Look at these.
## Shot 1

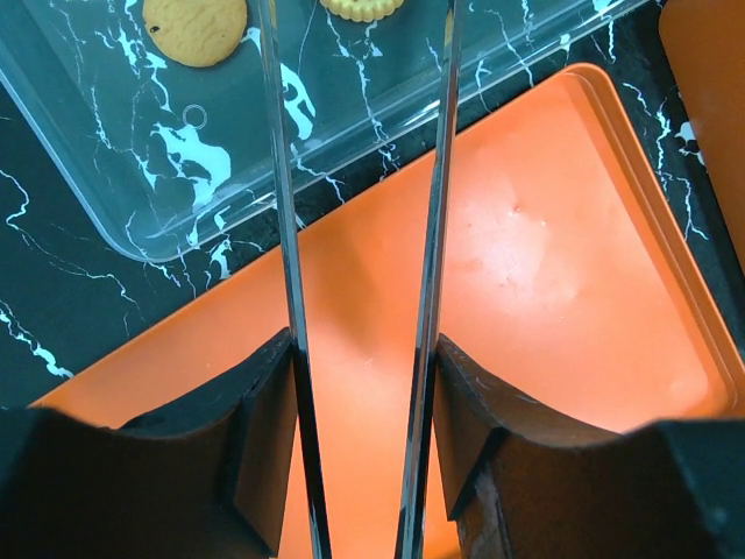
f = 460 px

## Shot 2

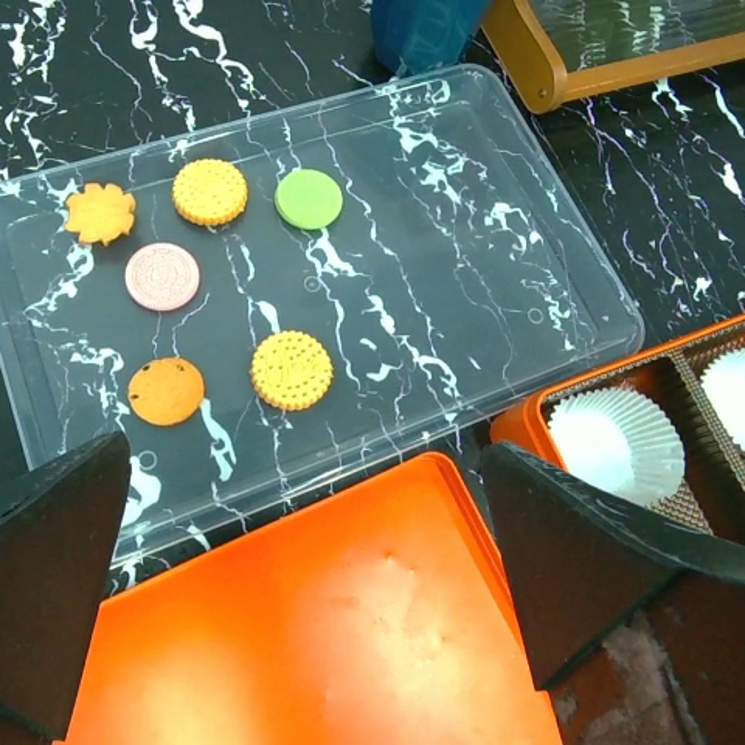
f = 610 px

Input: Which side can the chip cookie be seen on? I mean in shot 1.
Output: left
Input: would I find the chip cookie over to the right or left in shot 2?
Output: left
